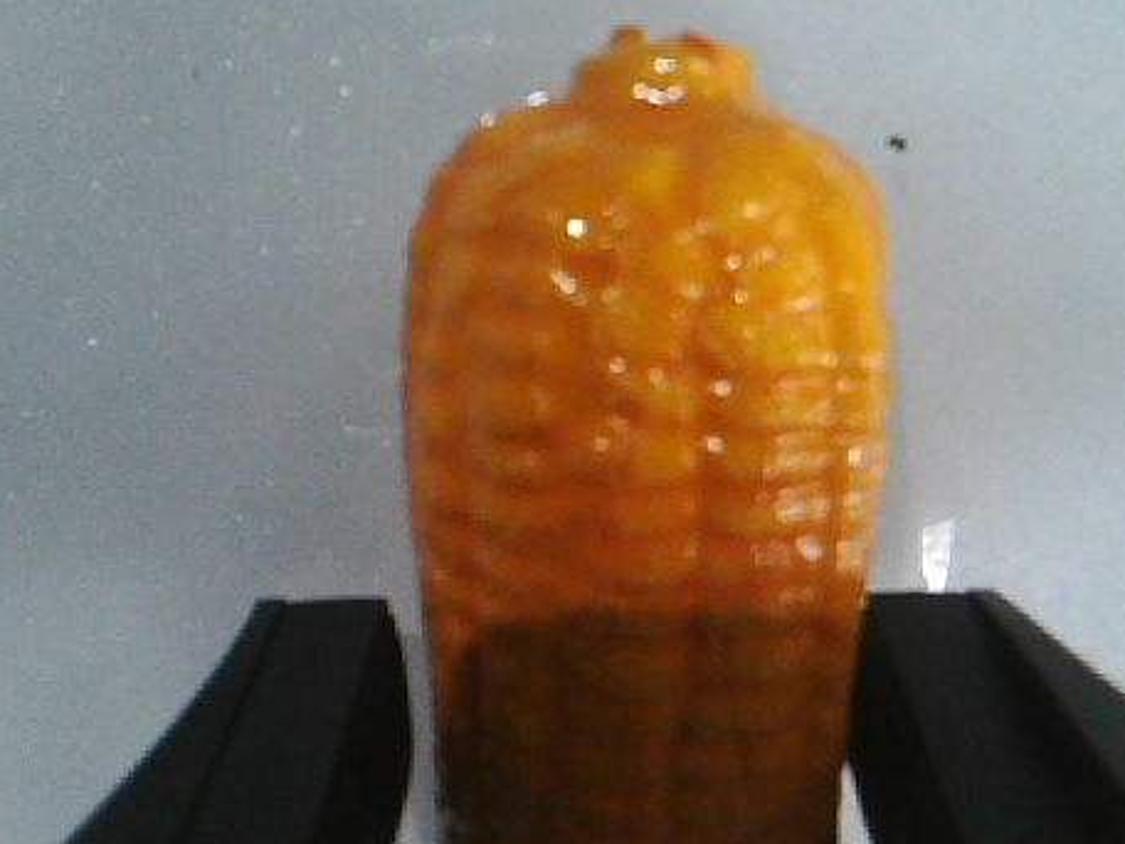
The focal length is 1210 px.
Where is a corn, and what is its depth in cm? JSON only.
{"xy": [650, 442], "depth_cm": 9.0}
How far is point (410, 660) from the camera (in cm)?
13.5
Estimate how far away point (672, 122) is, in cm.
9.3
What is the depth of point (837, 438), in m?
0.093
